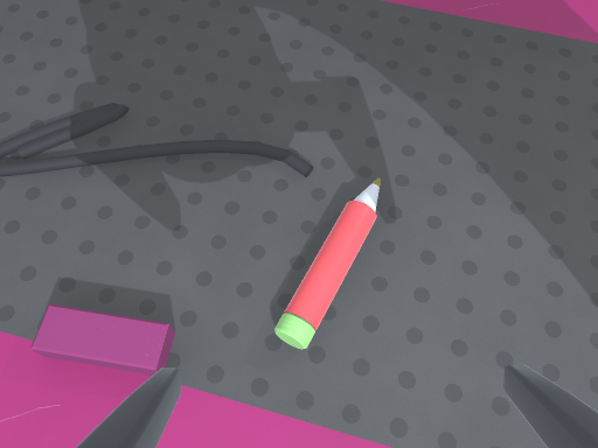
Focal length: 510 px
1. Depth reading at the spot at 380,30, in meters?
0.305 m.
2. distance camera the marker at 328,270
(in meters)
0.215 m.
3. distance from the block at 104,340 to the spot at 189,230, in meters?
0.063 m.
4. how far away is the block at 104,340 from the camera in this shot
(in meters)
0.201 m.
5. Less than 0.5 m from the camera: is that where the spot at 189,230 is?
Yes.
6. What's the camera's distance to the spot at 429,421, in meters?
0.202 m.
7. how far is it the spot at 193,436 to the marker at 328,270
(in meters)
0.085 m.
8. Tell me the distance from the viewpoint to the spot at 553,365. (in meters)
0.213 m.
